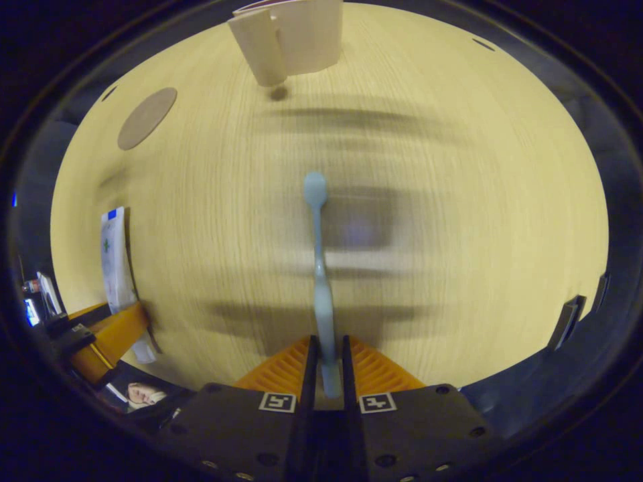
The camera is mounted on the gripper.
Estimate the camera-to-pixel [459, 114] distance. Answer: 0.123 meters
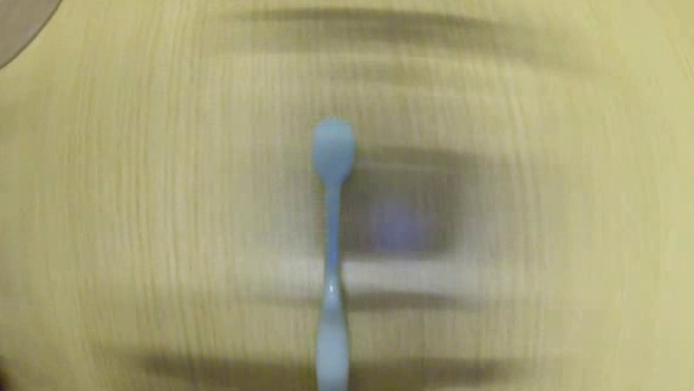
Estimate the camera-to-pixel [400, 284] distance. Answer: 0.134 meters
